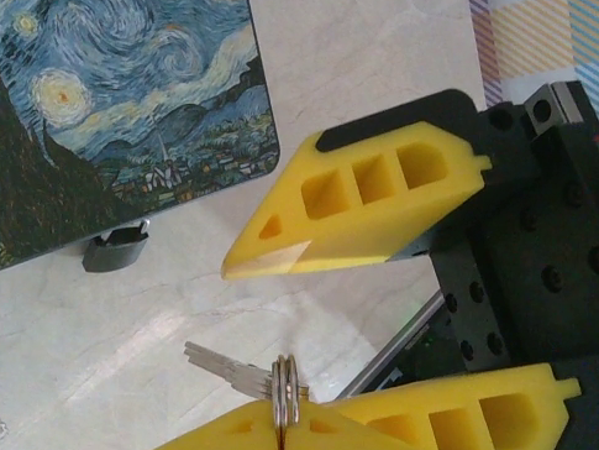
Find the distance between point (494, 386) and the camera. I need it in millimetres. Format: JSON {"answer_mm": 98}
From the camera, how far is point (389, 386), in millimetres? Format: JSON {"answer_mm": 478}
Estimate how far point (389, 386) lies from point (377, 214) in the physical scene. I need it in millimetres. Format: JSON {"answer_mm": 408}
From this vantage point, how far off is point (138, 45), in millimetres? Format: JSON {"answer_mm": 220}
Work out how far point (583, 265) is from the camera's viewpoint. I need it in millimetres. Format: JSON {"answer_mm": 113}
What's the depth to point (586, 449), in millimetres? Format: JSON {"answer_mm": 93}
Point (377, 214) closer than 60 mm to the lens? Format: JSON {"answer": false}
